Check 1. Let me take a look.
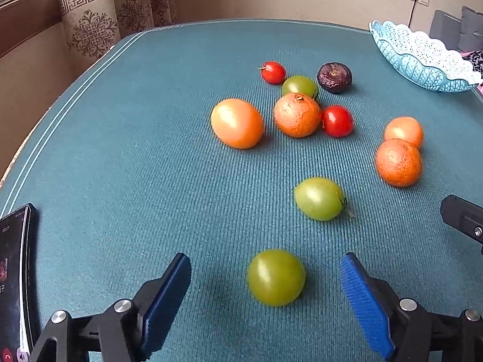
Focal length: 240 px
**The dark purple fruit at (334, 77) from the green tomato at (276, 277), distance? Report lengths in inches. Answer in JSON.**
{"result_in": 9.0}

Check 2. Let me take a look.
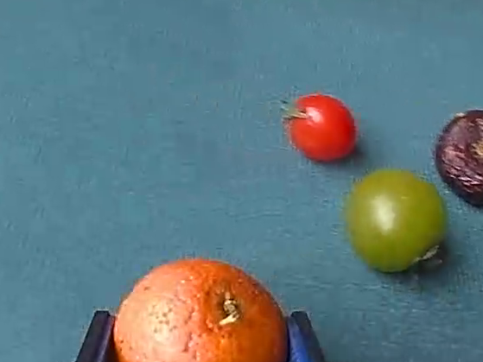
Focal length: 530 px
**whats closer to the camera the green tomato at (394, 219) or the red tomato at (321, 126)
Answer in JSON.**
{"result": "green tomato"}

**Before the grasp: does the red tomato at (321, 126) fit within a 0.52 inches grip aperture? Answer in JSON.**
{"result": false}

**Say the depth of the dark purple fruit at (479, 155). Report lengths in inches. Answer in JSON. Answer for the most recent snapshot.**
{"result_in": 7.7}

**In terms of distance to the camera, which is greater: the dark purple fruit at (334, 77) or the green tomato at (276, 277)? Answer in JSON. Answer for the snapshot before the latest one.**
{"result": "dark purple fruit"}

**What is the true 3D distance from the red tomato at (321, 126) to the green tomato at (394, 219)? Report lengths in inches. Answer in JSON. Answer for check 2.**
{"result_in": 2.1}

